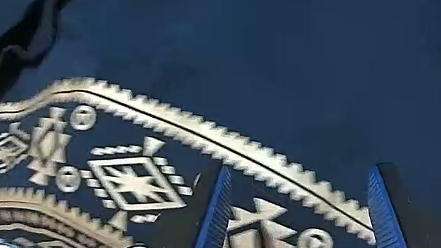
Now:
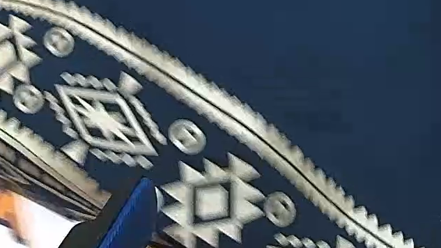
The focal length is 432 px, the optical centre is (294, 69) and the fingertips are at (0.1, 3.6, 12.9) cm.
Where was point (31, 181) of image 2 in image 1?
out of view
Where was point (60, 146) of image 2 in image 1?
[106, 219]
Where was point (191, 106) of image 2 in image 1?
[214, 157]
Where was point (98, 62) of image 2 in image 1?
[122, 130]
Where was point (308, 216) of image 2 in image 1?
[346, 245]
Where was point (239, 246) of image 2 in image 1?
out of view
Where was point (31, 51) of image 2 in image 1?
[64, 133]
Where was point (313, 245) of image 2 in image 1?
out of view
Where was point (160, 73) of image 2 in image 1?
[180, 130]
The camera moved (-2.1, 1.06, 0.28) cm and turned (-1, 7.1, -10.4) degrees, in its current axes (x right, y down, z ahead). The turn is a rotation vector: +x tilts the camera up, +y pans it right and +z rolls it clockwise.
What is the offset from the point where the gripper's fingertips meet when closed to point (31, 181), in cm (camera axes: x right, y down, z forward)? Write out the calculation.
Same point in image 1: out of view, so can't triangulate
Depth ≈ 16.2 cm
Right of the camera ≈ -11.7 cm
Down from the camera ≈ 5.0 cm
Offset = (right, down, depth) − fingertips = (-11.7, 5.0, 16.2) − (0.1, 3.6, 12.9) = (-11.8, 1.4, 3.3) cm
Between the fingers? no
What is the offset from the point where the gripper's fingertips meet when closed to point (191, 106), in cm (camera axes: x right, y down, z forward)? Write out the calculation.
Same point in image 1: (214, 157)
Lens distortion: small
With the camera's turn undone = (214, 157) rotated by (1, -7.1, 10.4) degrees = (143, 131)
Parallax in x = 143 − 191 = -48 px
Pixels from centre = 143 − 294 = -151 px
Depth = (focal length × move right − pixels from centre × move ahead) ÷ parallax = (432 × (-2.1) − (-151) × 0.28) ÷ (-48) = (-907.2 − (-42.28)) ÷ (-48) = -864.92 ÷ (-48) = 18.0 cm
Right of the camera = (x − centre x) × depth ÷ focal length = (191 − 294) × 18.0 ÷ 432 = -4.3 cm
Down from the camera = (y − centre y) × depth ÷ focal length = (106 − 69) × 18.0 ÷ 432 = 1.5 cm
Offset = (right, down, depth) − fingertips = (-4.3, 1.5, 18.0) − (0.1, 3.6, 12.9) = (-4.4, -2.1, 5.1) cm
Between the fingers? no
